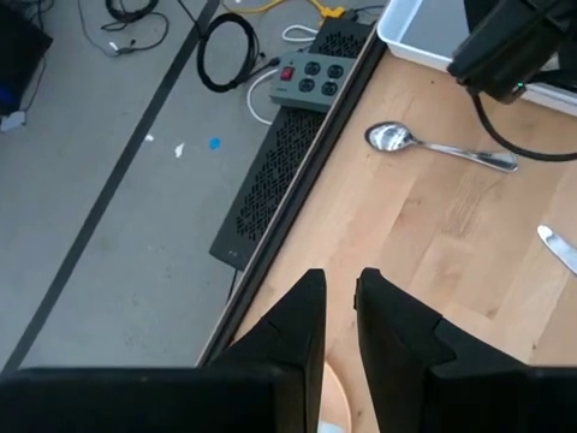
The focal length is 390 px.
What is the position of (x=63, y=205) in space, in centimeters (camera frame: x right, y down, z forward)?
(-102.1, -5.1, 181.7)

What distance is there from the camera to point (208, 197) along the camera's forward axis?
1.562 m

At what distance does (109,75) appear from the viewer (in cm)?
189.6

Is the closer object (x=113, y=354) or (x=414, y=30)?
(x=414, y=30)

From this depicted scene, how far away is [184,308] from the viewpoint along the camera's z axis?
1491 millimetres

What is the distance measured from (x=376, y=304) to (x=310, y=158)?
0.423 m

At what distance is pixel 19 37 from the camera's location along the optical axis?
1987 mm

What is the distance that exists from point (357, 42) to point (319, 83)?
0.133m

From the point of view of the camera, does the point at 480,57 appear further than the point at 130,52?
No

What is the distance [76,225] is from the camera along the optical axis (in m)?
1.764

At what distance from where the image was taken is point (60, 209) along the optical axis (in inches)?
71.44

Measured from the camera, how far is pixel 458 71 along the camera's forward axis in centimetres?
28.8

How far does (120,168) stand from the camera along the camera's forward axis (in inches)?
68.73

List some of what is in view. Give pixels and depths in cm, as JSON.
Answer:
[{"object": "power strip", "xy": [313, 78], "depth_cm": 80.3}, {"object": "spoon", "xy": [433, 147], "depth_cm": 45.7}]

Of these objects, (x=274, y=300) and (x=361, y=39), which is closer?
(x=274, y=300)

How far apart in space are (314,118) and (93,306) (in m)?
1.322

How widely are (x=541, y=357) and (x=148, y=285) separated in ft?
4.740

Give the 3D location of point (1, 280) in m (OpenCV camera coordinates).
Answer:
(-1.313, 0.296, 1.842)
